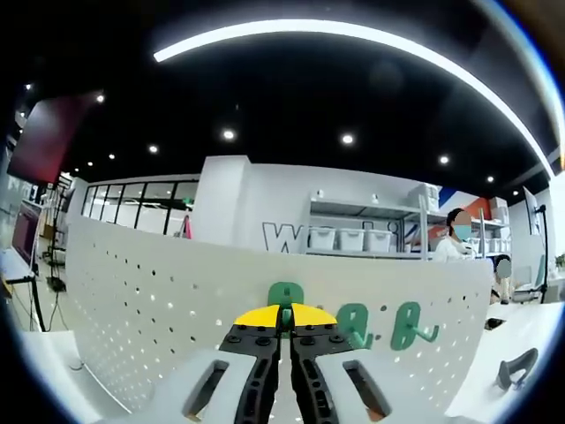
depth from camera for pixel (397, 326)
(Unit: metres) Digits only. 0.11
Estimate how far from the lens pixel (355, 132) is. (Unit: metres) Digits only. 2.45
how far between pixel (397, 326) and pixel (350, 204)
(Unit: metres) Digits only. 2.07
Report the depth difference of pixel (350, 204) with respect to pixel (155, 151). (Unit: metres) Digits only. -0.49
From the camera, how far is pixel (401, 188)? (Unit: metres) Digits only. 2.67
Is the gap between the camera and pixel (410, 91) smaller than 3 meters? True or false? True
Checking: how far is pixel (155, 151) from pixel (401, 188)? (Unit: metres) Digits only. 4.28
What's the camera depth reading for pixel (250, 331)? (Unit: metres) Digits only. 0.07
